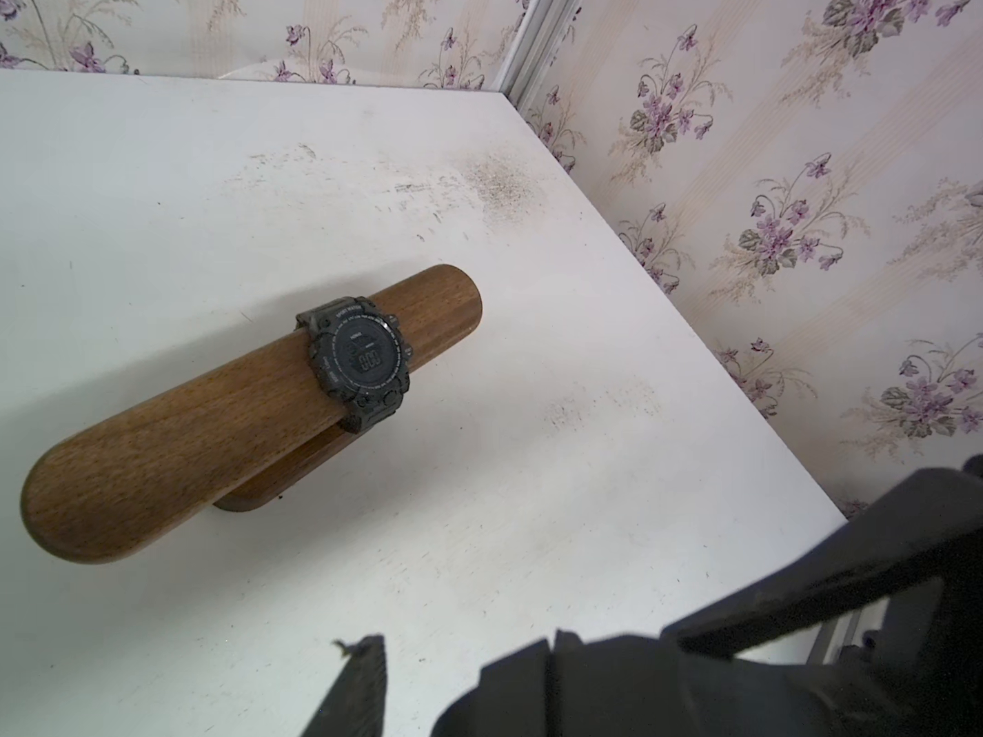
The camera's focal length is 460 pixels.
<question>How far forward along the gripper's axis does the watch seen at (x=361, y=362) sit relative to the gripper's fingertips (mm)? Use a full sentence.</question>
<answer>The approach depth from the fingertips to the watch seen at (x=361, y=362) is about 161 mm.</answer>
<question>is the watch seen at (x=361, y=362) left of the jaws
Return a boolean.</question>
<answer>True</answer>
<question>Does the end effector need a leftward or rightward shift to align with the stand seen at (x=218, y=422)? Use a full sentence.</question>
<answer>Horizontally, the stand seen at (x=218, y=422) is offset from the gripper to the left.</answer>
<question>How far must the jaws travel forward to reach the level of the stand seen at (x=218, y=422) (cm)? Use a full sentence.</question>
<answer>Moving straight along its axis, the tool tip reaches the level of the stand seen at (x=218, y=422) after 11.9 cm.</answer>
